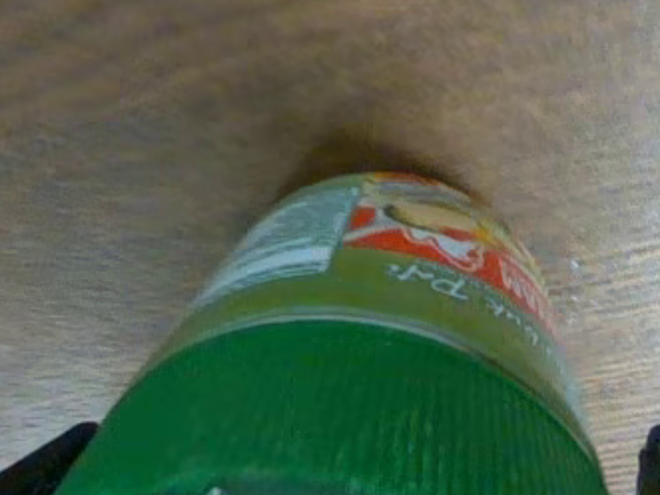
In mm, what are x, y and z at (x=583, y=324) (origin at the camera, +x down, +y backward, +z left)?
(16, -135, -54)

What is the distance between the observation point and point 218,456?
0.06 meters

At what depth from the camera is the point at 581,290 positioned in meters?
0.13

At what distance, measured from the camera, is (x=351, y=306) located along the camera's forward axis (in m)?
0.08

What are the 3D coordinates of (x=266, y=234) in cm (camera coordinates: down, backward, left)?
(-0.2, -10.8, 1.0)

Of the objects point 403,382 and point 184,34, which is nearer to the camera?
point 403,382

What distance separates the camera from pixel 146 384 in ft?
0.26

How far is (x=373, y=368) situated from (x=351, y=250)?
0.084ft

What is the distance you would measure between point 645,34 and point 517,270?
48mm

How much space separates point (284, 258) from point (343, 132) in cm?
4.4

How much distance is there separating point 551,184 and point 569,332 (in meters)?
0.03

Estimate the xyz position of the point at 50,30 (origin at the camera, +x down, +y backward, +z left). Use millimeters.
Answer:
(-43, -131, 56)

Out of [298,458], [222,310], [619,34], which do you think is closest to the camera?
[298,458]

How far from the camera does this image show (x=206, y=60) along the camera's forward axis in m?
0.13

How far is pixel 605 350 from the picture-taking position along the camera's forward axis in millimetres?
136

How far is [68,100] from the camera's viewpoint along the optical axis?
13.6 cm

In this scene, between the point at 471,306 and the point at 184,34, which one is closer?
the point at 471,306

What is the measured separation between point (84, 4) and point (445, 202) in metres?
0.08

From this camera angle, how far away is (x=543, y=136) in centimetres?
12.1

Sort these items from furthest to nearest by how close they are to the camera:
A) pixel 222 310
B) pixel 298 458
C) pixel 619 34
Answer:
pixel 619 34, pixel 222 310, pixel 298 458

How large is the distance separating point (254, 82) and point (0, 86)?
54 mm

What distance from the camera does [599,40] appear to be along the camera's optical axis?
0.11 meters
